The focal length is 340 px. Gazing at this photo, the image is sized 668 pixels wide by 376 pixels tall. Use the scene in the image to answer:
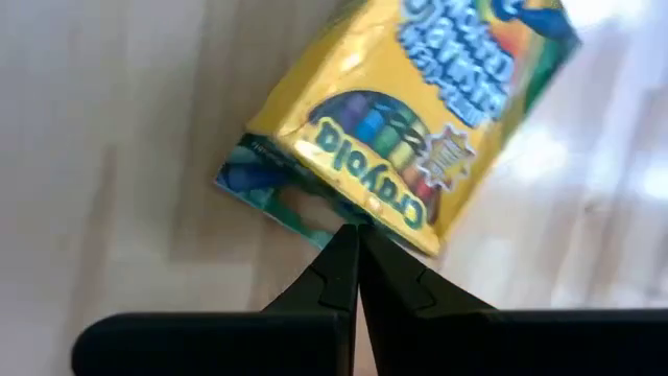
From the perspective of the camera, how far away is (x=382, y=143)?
0.097 m

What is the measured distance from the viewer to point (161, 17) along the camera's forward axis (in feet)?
0.295

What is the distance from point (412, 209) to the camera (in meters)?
0.105

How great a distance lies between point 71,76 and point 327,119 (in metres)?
0.065

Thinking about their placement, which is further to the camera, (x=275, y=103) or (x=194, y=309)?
(x=194, y=309)

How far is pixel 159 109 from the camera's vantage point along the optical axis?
94 mm

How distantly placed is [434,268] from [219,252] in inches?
3.70

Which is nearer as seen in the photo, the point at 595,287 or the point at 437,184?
the point at 437,184

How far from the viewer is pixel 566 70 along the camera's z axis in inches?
6.35

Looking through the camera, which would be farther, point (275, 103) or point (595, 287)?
point (595, 287)

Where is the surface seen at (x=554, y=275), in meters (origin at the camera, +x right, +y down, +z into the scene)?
(0.128, 0.051, 0.193)

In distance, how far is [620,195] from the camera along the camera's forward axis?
0.205 meters

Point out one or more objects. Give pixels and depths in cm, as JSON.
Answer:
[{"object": "crayon box", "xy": [402, 115], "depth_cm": 9.8}]

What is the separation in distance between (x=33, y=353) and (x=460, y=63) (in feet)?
0.488

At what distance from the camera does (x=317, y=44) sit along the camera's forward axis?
9.4 centimetres

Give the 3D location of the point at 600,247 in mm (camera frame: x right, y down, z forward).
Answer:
(166, 38, 208)

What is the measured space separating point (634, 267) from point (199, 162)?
28.7 centimetres

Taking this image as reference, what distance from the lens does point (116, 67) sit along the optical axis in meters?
0.088
